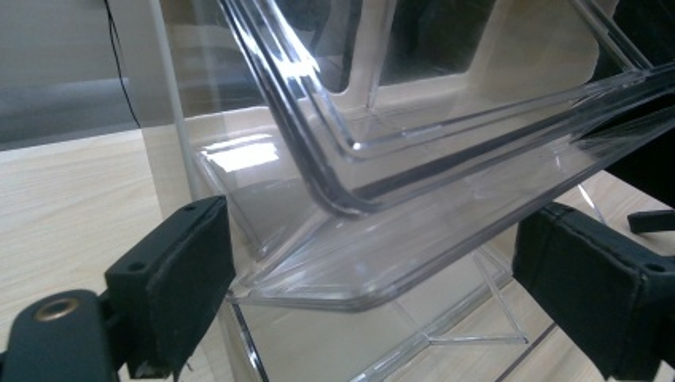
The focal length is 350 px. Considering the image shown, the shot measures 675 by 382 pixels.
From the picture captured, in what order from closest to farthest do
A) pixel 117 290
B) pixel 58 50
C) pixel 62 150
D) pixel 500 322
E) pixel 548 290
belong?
pixel 117 290 → pixel 548 290 → pixel 500 322 → pixel 62 150 → pixel 58 50

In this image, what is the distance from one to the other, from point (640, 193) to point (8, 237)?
690mm

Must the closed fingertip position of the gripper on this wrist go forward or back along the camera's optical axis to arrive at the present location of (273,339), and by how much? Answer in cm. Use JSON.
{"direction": "forward", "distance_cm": 12.0}

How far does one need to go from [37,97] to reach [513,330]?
1695mm

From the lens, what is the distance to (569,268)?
7.7 cm

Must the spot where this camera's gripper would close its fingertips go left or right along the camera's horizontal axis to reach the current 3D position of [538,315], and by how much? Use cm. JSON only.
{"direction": "right", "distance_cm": 15.6}

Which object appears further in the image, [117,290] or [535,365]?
[535,365]

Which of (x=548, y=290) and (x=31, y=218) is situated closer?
(x=548, y=290)

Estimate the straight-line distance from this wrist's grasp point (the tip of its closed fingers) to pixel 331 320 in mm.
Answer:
162

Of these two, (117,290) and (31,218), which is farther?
(31,218)

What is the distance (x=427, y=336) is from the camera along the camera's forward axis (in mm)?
253

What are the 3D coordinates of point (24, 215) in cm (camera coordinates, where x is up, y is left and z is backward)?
(-2.0, 25.6, -28.0)

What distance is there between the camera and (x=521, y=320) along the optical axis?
0.907 feet

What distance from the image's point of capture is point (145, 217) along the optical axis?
0.980 ft

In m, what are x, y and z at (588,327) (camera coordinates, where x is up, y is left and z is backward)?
(-0.029, -0.053, -0.073)

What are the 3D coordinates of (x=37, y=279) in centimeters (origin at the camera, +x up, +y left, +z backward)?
(-6.2, 21.2, -24.2)

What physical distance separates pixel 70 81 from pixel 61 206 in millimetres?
1328

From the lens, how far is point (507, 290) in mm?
298

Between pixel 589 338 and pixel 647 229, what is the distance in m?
0.435

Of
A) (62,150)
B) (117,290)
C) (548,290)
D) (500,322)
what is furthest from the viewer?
(62,150)

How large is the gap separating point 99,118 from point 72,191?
131.2 centimetres

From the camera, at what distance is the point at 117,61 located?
4.407ft

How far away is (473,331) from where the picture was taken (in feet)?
0.861

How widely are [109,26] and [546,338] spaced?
1590mm

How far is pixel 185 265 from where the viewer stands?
7.4 cm

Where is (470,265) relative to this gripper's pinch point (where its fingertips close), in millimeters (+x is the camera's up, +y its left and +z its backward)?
(-59, -110, -198)

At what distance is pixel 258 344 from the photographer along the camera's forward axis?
9.04 inches
